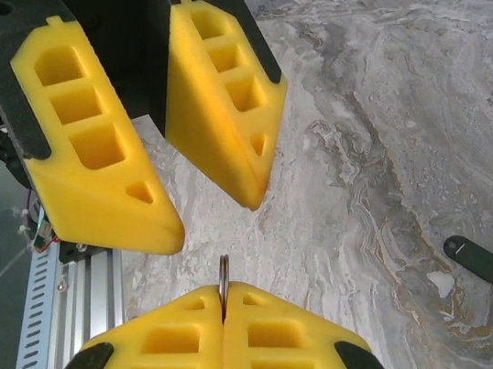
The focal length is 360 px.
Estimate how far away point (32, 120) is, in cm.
8.0
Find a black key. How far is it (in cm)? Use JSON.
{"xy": [476, 260], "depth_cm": 29.1}
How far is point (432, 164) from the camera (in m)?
0.36
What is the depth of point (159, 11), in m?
0.11
